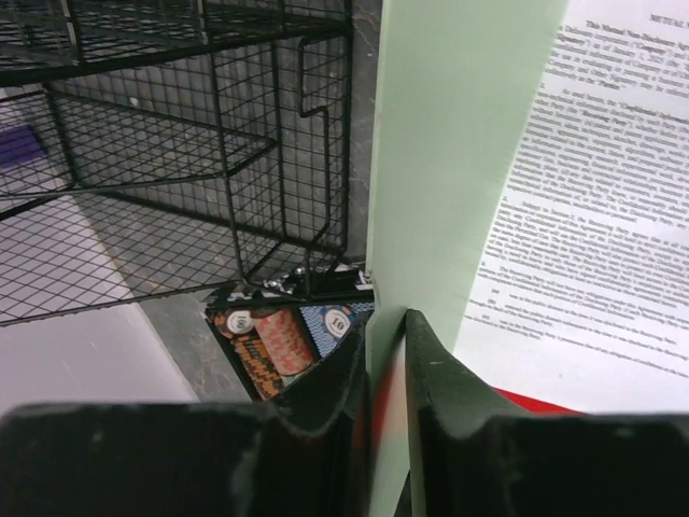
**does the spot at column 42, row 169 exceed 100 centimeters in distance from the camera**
no

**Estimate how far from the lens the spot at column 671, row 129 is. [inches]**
About 9.3 inches from the camera.

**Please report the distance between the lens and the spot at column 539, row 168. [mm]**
It's 266 millimeters away.

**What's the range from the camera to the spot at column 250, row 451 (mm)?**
I'd say 33 millimeters.

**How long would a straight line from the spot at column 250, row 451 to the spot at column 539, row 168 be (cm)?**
~27.1 centimeters

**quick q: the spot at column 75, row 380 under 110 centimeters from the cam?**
yes

